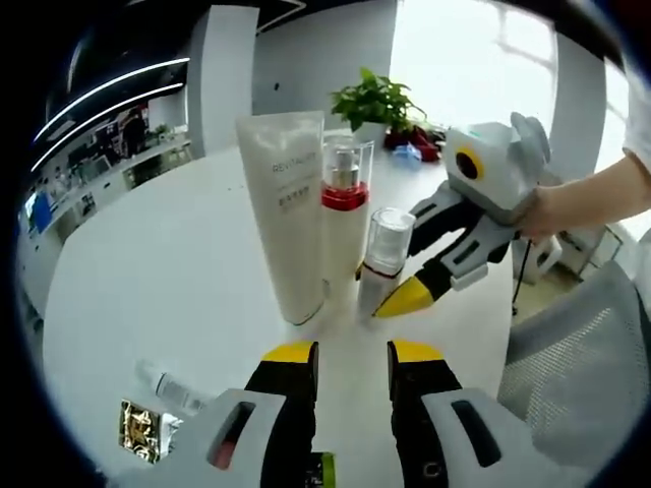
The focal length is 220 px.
From where the picture was taken, the white tube @ (x=289, y=225) is about 11.7 cm away.
As the crow flies, the spot at pixel (x=323, y=373) to the white tube @ (x=289, y=225) is 13.5 cm.
The red-collared pump bottle @ (x=344, y=229) has a depth from the camera of 16.3 cm.
The spot at pixel (x=323, y=373) has a depth from the camera of 16.9 cm.
As the crow flies, the spot at pixel (x=202, y=129) to the red-collared pump bottle @ (x=344, y=229) is 264.7 cm.
The camera sees the spot at pixel (x=162, y=245) at a depth of 28.3 cm.
